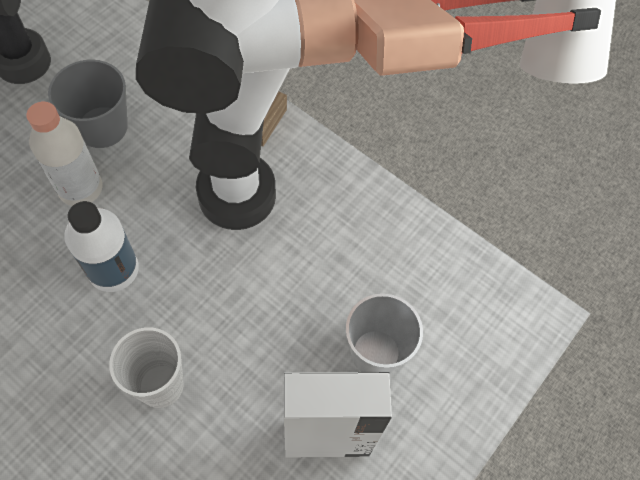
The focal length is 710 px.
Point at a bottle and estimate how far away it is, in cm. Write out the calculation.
Location: (63, 155)
Edges: (40, 164), (84, 142)
Span in pixels = sqrt((84 - 40)^2 + (164 - 142)^2) = 49 px
True span ≈ 5.3 cm
Distance from the camera = focal length * true span / span in pixels = 710 * 5.3 / 49 = 76.8 cm
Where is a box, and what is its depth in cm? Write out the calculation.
Location: (335, 413)
Edges: (284, 414), (391, 414)
Span in pixels = 391 - 284 = 107 px
True span ≈ 8.6 cm
Distance from the camera = focal length * true span / span in pixels = 710 * 8.6 / 107 = 57.1 cm
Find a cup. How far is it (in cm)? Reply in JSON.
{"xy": [383, 333], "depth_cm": 79.8}
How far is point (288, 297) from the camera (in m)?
0.82
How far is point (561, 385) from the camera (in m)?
1.70
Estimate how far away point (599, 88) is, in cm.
209.9
